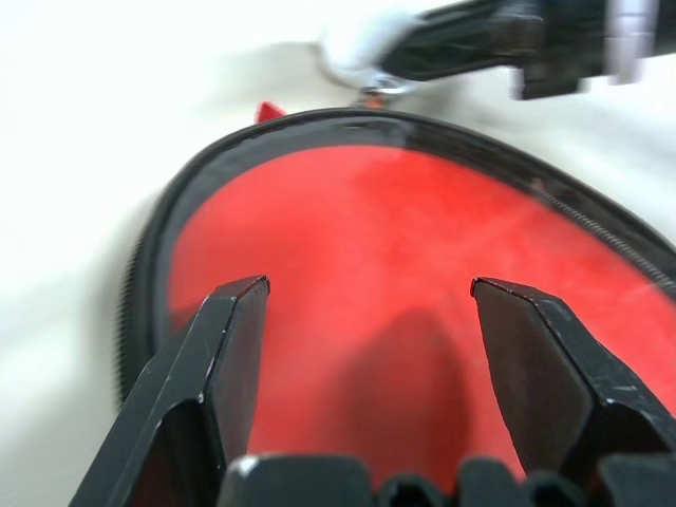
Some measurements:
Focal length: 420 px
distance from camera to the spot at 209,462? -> Its depth is about 0.063 m.
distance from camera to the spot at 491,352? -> Its depth is about 0.094 m.
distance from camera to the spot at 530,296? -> Its depth is about 0.080 m.
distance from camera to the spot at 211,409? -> Its depth is about 0.061 m.
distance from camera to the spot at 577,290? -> Its depth is about 0.152 m.
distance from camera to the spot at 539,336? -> Its depth is about 0.073 m.
